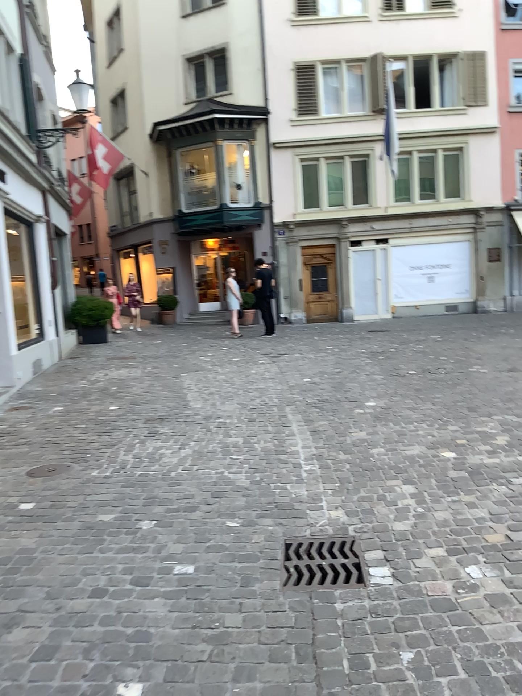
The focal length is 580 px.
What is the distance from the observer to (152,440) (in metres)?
4.87

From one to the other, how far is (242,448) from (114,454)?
999mm

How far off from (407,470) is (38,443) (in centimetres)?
303

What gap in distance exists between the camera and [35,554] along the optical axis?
2904mm

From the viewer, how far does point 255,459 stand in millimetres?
4336

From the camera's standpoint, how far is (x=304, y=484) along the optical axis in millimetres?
3791

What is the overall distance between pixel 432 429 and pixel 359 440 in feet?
2.07

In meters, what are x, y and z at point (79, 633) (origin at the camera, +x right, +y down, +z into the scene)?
(-0.70, 1.13, 2.24)

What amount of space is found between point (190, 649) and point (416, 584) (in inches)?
38.8

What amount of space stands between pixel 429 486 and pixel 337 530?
77cm

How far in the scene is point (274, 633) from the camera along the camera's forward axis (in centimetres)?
219

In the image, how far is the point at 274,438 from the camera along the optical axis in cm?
487

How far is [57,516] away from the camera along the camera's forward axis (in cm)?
337

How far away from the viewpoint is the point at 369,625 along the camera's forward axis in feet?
7.23

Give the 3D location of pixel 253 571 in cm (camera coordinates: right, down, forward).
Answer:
(-3, 107, 269)

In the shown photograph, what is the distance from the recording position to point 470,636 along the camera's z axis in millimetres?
2084

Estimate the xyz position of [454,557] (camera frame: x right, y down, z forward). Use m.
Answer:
(0.89, 0.99, 2.65)

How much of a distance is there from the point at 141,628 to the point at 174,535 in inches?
32.5
